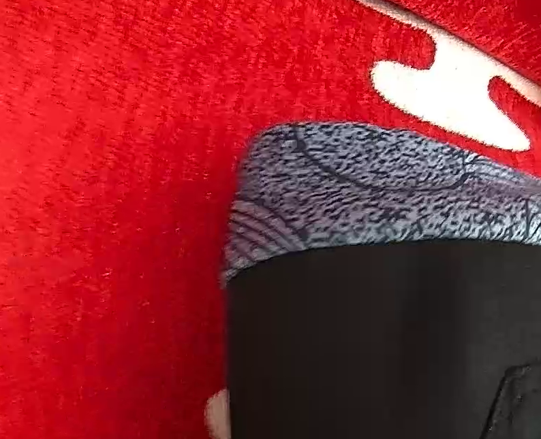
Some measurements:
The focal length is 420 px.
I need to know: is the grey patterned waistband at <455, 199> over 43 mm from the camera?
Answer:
Yes
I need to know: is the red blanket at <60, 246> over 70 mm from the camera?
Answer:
Yes
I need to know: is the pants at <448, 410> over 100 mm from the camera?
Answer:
No
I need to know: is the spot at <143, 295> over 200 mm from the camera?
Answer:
No
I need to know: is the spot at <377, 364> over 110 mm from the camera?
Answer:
No
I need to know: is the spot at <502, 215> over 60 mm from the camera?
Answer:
Yes
